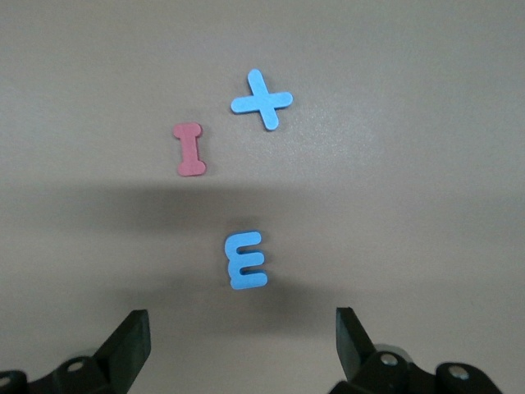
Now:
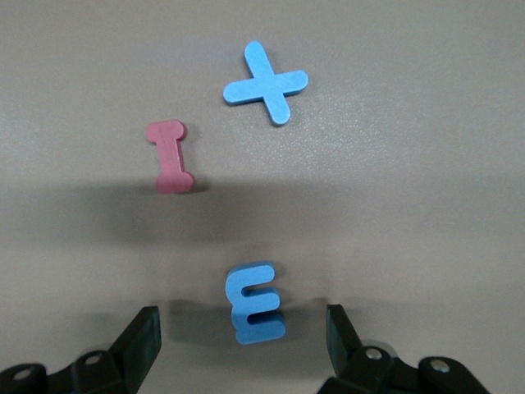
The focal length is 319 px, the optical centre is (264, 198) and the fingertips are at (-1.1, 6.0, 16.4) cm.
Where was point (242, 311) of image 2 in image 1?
[236, 264]
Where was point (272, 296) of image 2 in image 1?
[259, 255]
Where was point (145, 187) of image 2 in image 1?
[169, 171]
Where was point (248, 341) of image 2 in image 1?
[240, 287]
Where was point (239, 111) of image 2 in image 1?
[241, 118]
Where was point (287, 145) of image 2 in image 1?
[275, 145]
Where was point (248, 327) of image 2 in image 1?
[240, 276]
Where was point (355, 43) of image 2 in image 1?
[328, 73]
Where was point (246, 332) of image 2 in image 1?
[238, 280]
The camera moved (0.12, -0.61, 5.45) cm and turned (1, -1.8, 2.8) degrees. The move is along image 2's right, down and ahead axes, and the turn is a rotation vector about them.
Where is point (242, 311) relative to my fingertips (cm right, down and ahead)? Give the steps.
Same point in image 1: (236, 264)
Lens distortion: small
With the camera's turn undone = (236, 264) rotated by (-1, 1.8, -2.8) degrees = (249, 271)
Parallax in y = 271 - 311 = -40 px
Pixels from centre = 271 - 198 = 73 px
Depth = (focal length * move down - pixels from centre * move ahead) / parallax = (319 * (-0.61) - 73 * 5.45) / (-40) = (-194.59 - 397.85) / (-40) = -592.44 / (-40) = 14.8 cm
Right of the camera = (x - centre x) * depth / focal length = (242 - 264) * 14.8 / 319 = -1.0 cm
Down from the camera = (y - centre y) * depth / focal length = (311 - 198) * 14.8 / 319 = 5.2 cm
Offset = (right, down, depth) - fingertips = (-1.0, 5.2, 14.8) - (-1.1, 6.0, 16.4) = (0.1, -0.8, -1.6) cm
Is that point where the fingertips would close? yes
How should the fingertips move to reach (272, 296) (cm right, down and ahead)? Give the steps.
Same point in image 1: (259, 255)
Lens distortion: small
With the camera's turn undone = (259, 255) rotated by (-1, 1.8, -2.8) degrees = (272, 261)
Parallax in y = 261 - 296 = -35 px
Pixels from centre = 261 - 198 = 63 px
Depth = (focal length * move down - pixels from centre * move ahead) / parallax = (319 * (-0.61) - 63 * 5.45) / (-35) = (-194.59 - 343.35) / (-35) = -537.94 / (-35) = 15.4 cm
Right of the camera = (x - centre x) * depth / focal length = (272 - 264) * 15.4 / 319 = 0.4 cm
Down from the camera = (y - centre y) * depth / focal length = (296 - 198) * 15.4 / 319 = 4.7 cm
Offset = (right, down, depth) - fingertips = (0.4, 4.7, 15.4) - (-1.1, 6.0, 16.4) = (1.5, -1.3, -1.0) cm
Is that point where the fingertips would close? maybe
